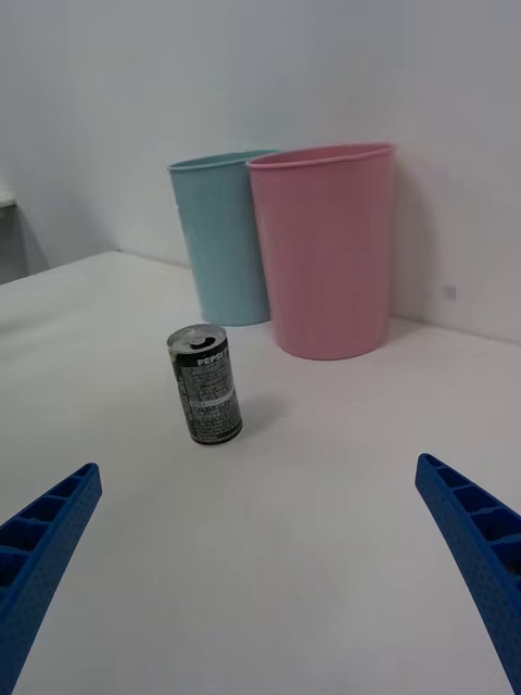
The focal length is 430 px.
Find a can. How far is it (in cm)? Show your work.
Position in the image: (205, 386)
Opposite edges: (193, 324), (217, 445)
Size in pixels = √((217 − 193)² + (445 − 324)²) = 123 px
Real size ≈ 11.3 cm
Distance from the camera = focal length × real size ÷ size in pixels = 430 × 11.3 ÷ 123 = 39.5 cm
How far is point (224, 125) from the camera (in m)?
0.67
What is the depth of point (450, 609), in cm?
24.4
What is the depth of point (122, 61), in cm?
78.5
